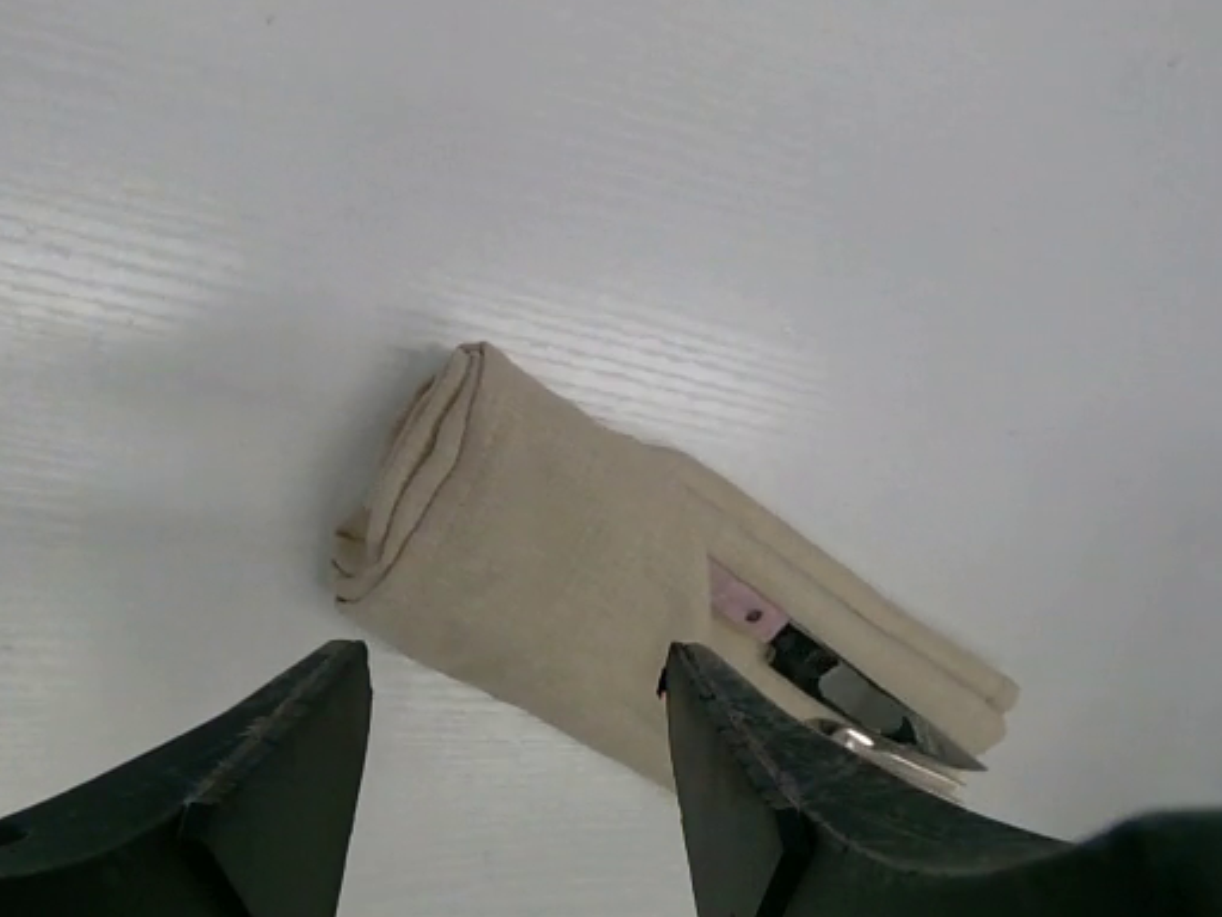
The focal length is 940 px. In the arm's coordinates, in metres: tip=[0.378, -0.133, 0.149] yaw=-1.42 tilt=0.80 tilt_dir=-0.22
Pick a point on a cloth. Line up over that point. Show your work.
Cloth: at (528, 550)
Where the gripper would land: (387, 559)
Gap right in the image ≈ 0.039 m
Gap up in the image ≈ 0.001 m
Image right, in the arm's axes = (cos(yaw), sin(yaw)) = (cos(-1.42), sin(-1.42)) = (0.150, -0.989)
Image up, in the arm's axes = (-sin(yaw), cos(yaw)) = (0.989, 0.150)
Move = gap right × image right + gap up × image up = 0.039 × (0.150, -0.989) + 0.001 × (0.989, 0.150) = (0.007, -0.038) m
Goal = tip + move = (0.378, -0.133) + (0.007, -0.038) = (0.385, -0.171) m
Length of the move = √(0.007² + (-0.038)²) = 0.039 m
Lined up to begin with (within 0.02 m)? 0.039 ≥ 0.02, so no
